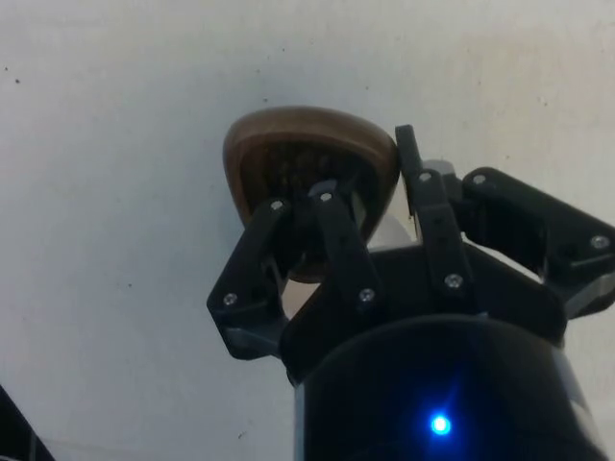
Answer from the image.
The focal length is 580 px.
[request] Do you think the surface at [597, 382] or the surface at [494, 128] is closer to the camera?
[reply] The nearer one is the surface at [494, 128].
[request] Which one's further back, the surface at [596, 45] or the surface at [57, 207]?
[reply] The surface at [57, 207] is further.
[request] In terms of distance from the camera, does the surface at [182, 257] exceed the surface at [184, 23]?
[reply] Yes.
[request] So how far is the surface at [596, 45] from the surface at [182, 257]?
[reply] It comes to 331 millimeters.
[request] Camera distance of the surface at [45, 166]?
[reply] 440 millimeters from the camera.
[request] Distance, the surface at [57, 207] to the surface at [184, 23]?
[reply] Around 189 millimeters, point to point.
